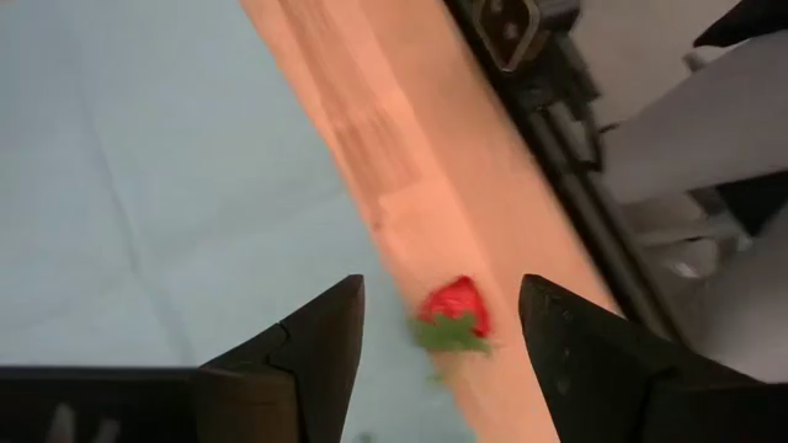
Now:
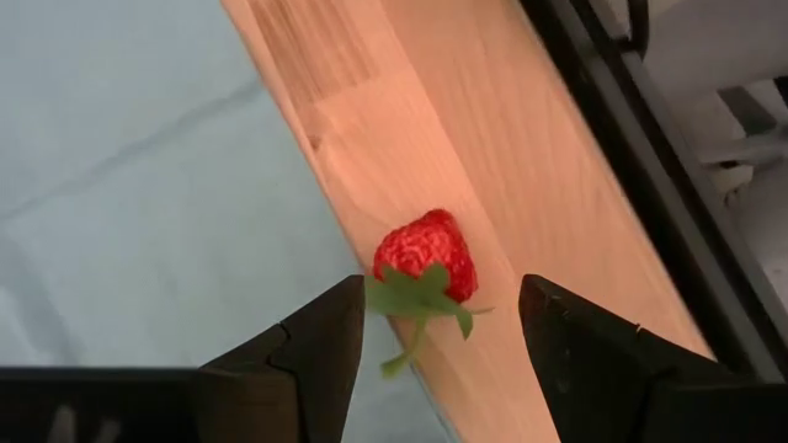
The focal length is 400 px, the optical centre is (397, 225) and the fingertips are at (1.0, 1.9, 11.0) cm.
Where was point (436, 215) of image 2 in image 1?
[463, 280]
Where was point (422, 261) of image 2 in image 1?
[455, 309]
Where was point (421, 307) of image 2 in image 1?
[454, 341]
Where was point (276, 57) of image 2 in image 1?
[351, 166]
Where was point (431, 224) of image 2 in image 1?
[460, 285]
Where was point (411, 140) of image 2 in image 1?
[444, 227]
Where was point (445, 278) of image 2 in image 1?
[471, 321]
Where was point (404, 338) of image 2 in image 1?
[439, 366]
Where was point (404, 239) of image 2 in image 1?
[441, 295]
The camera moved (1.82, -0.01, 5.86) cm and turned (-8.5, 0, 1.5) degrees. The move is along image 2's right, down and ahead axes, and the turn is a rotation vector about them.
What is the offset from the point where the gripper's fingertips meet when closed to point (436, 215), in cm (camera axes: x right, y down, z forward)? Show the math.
Same point in image 1: (463, 280)
Lens distortion: small
With the camera's turn undone = (463, 280) rotated by (8.5, 0, -1.5) degrees = (463, 219)
Shift in x = 463 - 436 = 27 px
Pixels from centre = 463 - 397 = 66 px
Depth = (focal length · move right - pixels from centre · move ahead) / shift = (400 · 1.82 - 66 · 5.86) / 27 = (728 - 386.76) / 27 = 341.24 / 27 = 12.6 cm
Right of the camera = (x - centre x) · depth / focal length = (436 - 397) · 12.6 / 400 = 1.2 cm
Down from the camera = (y - centre y) · depth / focal length = (215 - 225) · 12.6 / 400 = -0.3 cm
From the fingertips = (right, down, depth) - fingertips = (1.2, -0.3, 12.6) - (1.0, 1.9, 11.0) = (0.2, -2.2, 1.6) cm
Between the fingers? no
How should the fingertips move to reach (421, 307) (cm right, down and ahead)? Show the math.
Same point in image 1: (454, 341)
Lens distortion: small
With the camera's turn undone = (454, 341) rotated by (8.5, 0, -1.5) degrees = (454, 277)
Shift in x = 454 - 421 = 33 px
Pixels from centre = 454 - 397 = 57 px
Depth = (focal length · move right - pixels from centre · move ahead) / shift = (400 · 1.82 - 57 · 5.86) / 33 = (728 - 334.02) / 33 = 393.98 / 33 = 11.9 cm
Right of the camera = (x - centre x) · depth / focal length = (421 - 397) · 11.9 / 400 = 0.7 cm
Down from the camera = (y - centre y) · depth / focal length = (307 - 225) · 11.9 / 400 = 2.4 cm
From the fingertips = (right, down, depth) - fingertips = (0.7, 2.4, 11.9) - (1.0, 1.9, 11.0) = (-0.3, 0.5, 0.9) cm
Between the fingers? maybe
